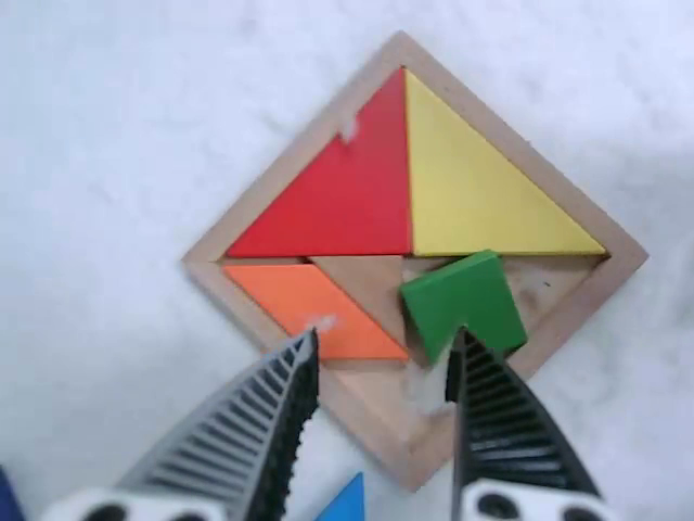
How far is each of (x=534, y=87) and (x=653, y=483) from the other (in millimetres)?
148

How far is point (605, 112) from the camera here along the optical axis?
17.9cm

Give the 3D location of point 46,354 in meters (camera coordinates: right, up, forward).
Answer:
(-0.114, -0.036, 0.186)

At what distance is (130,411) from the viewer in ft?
0.601

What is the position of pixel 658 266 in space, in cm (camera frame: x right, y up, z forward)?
(11.1, -0.2, 17.6)

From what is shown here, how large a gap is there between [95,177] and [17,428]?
0.325 feet

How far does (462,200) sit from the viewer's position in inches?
6.84

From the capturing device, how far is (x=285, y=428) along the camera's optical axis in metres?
0.096

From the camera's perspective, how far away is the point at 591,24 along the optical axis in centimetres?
18.0

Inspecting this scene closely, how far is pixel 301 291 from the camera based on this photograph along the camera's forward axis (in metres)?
0.176

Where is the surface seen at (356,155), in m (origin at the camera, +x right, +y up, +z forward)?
(0.003, 0.038, 0.176)

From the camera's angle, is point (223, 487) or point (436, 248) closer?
point (223, 487)

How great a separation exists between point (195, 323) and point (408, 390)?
0.083 meters

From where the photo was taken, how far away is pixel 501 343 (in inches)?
6.74

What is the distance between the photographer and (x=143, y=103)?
0.187 metres

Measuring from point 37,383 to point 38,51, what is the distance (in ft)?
0.419

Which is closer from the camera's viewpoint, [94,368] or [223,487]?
[223,487]

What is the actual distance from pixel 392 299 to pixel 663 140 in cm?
11.4

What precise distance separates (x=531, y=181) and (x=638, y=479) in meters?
0.112

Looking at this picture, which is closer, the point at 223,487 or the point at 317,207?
the point at 223,487

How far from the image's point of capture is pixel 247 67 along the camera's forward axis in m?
0.186
